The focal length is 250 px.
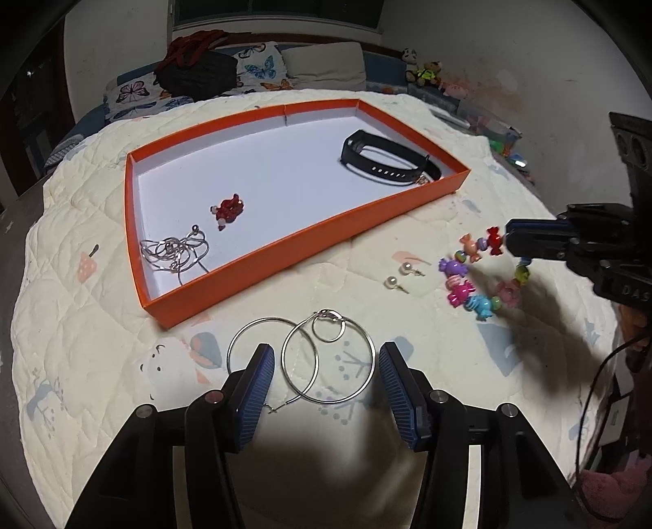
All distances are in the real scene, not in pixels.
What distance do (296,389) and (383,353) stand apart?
0.152ft

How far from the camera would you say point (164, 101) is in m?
0.91

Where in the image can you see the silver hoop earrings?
(326, 358)

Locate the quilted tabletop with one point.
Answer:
[82, 346]

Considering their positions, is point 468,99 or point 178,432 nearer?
point 178,432

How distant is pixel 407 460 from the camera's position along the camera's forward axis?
100mm

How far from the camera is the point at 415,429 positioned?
66mm

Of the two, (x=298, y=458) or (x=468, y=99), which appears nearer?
(x=298, y=458)

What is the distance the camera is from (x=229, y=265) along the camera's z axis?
117 mm

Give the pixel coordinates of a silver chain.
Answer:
[175,252]

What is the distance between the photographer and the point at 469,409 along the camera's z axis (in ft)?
0.23

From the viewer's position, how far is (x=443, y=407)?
0.225ft

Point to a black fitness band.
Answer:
(383, 161)

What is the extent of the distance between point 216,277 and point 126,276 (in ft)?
0.28

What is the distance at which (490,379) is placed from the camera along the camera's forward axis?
5.02 inches

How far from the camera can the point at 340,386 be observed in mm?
120

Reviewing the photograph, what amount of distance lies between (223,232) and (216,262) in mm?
25

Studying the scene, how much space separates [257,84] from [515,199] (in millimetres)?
1491

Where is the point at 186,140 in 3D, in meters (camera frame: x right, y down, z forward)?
(-0.144, -0.146, 0.197)

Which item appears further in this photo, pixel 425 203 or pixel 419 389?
pixel 425 203

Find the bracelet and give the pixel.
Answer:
(476, 272)

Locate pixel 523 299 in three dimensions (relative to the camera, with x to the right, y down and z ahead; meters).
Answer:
(0.173, 0.014, 0.170)
